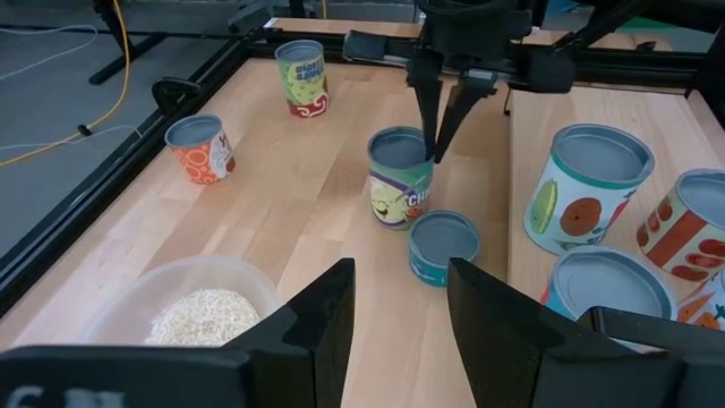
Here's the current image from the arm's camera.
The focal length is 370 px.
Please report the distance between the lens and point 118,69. 2447 mm
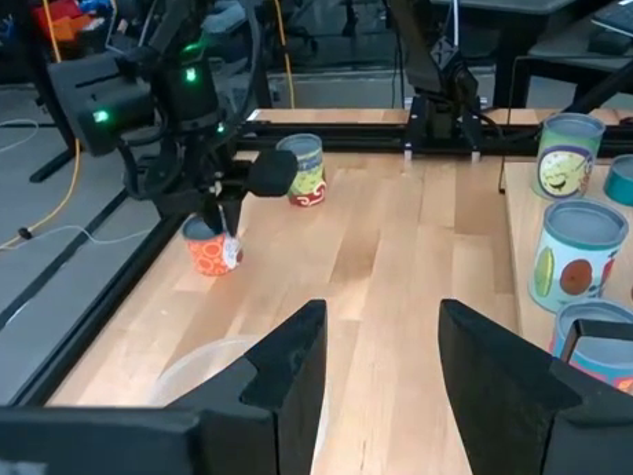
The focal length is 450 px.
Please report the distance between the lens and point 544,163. 506 mm
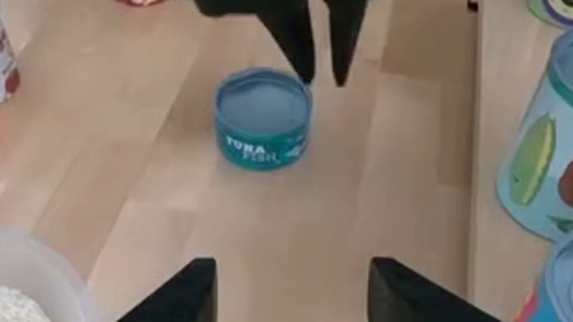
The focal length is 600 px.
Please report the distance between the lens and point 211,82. 452 mm
